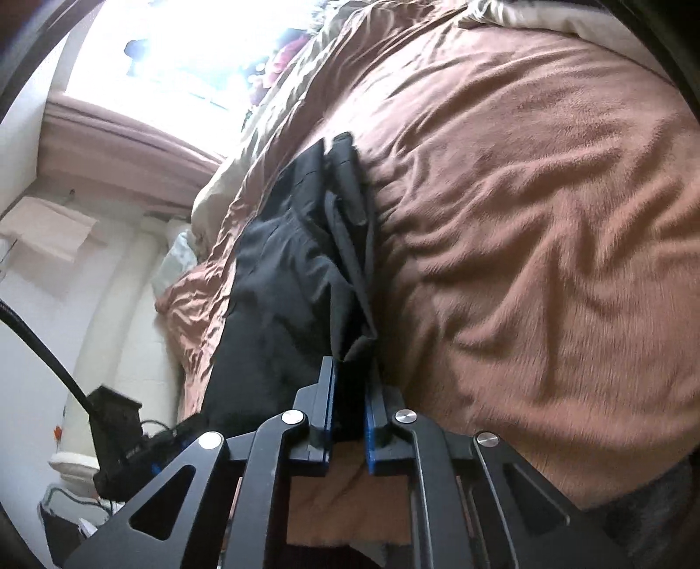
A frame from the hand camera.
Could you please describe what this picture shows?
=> A robot gripper is holding the edge of a piece of black fabric that lies on a brownish-pink blanket, with a bright window in the background.
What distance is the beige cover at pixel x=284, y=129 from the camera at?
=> 74.7 cm
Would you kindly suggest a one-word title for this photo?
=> Laundry
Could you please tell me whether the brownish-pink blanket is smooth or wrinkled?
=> The blanket is wrinkled.
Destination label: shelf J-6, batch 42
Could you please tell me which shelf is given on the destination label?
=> Shelf J-6
